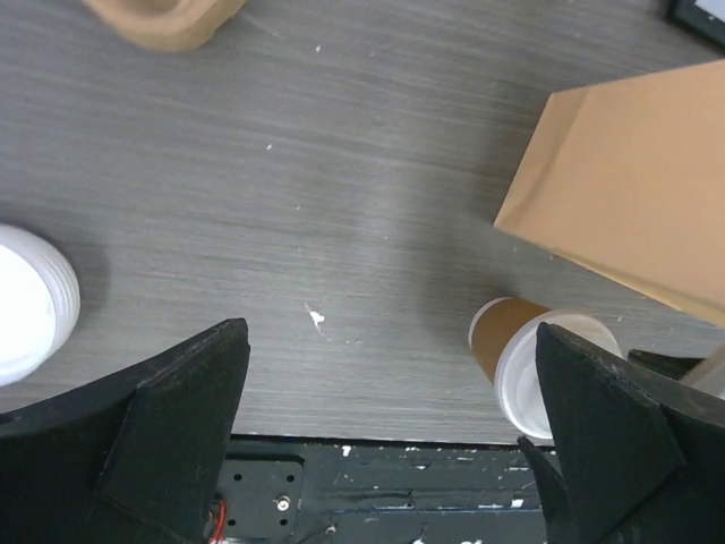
Measure the cup near (510,338) to pixel (111,330), straight line. Use centimetres. 27.5 centimetres.
Measure the bag near (711,215) to pixel (95,206), straight line. Use centimetres. 34.9 centimetres.
Measure pixel (212,252) to pixel (169,147), straight line. Use centimetres. 7.4 centimetres.
